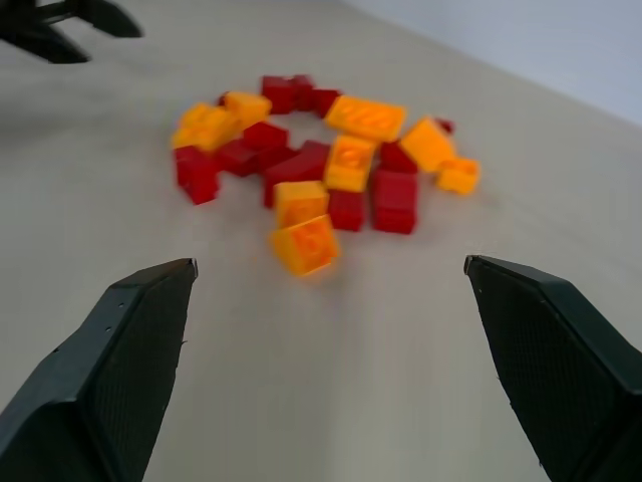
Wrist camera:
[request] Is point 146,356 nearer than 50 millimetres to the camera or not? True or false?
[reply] false
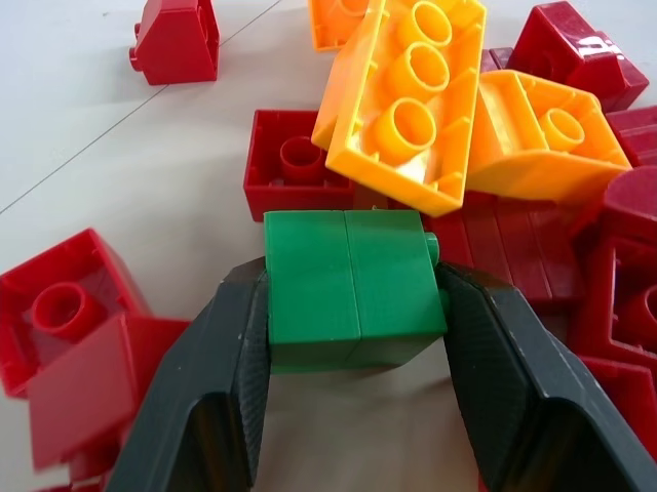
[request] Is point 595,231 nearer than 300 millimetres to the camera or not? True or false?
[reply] true
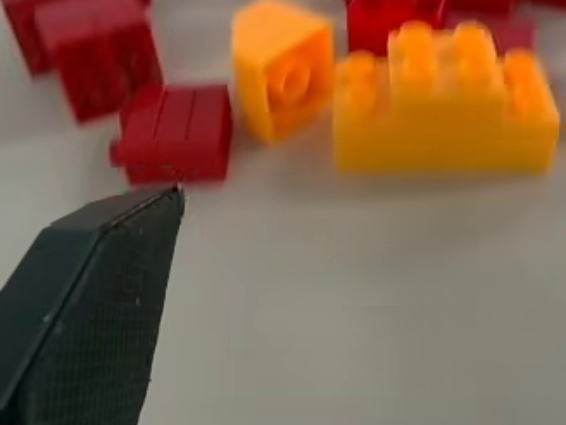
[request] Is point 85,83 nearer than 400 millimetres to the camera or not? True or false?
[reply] true
